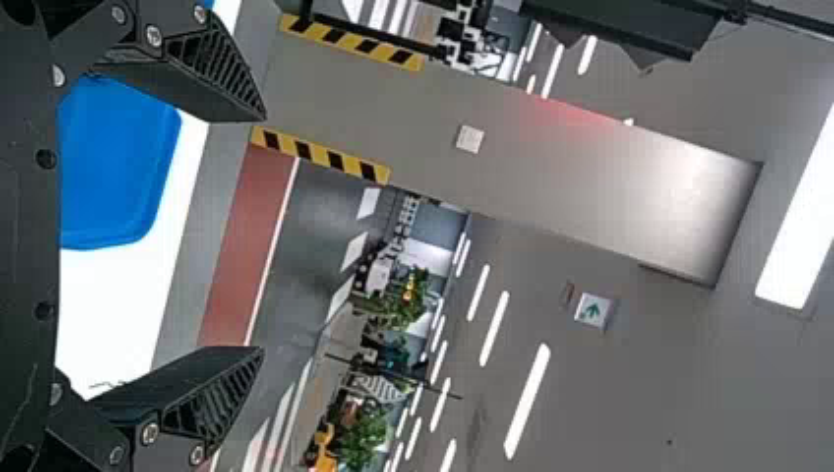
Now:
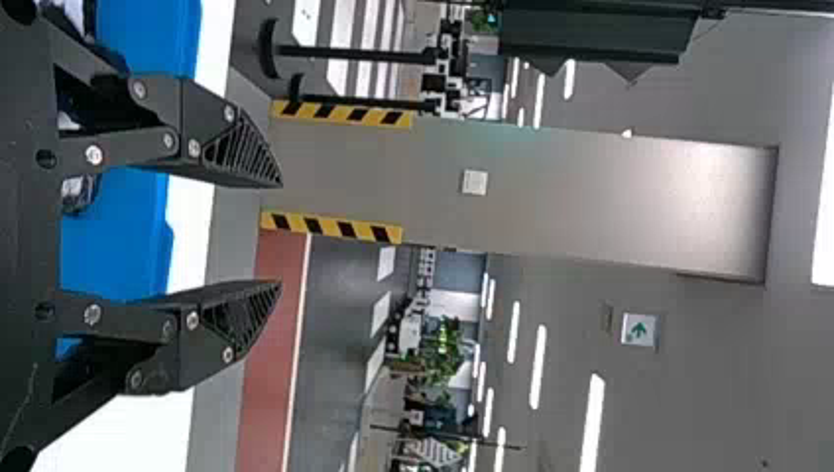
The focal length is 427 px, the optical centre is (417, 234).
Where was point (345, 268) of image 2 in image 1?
[327, 200]
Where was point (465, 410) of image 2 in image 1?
[417, 355]
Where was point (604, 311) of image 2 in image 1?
[566, 288]
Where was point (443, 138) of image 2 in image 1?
[448, 89]
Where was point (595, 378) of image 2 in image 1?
[543, 347]
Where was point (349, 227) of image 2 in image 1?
[338, 158]
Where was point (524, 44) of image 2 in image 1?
[548, 8]
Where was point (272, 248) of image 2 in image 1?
[258, 164]
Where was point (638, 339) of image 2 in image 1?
[590, 318]
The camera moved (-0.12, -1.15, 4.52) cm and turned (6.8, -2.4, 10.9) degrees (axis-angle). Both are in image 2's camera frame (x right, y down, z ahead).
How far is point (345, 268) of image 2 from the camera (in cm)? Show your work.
Match in image 1: (327, 200)
Lens distortion: small
Corrected for the turn = (327, 200) rotated by (-6.8, 2.4, -10.9) degrees = (345, 266)
Parallax in y = 266 − 268 = -2 px, too small to triangulate
Depth ≈ 460.9 cm
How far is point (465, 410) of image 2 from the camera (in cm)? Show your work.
Match in image 1: (417, 355)
Lens distortion: small
Corrected for the turn = (417, 355) rotated by (-6.8, 2.4, -10.9) degrees = (464, 408)
Parallax in y = 408 − 410 = -2 px, too small to triangulate
Depth ≈ 1301.4 cm
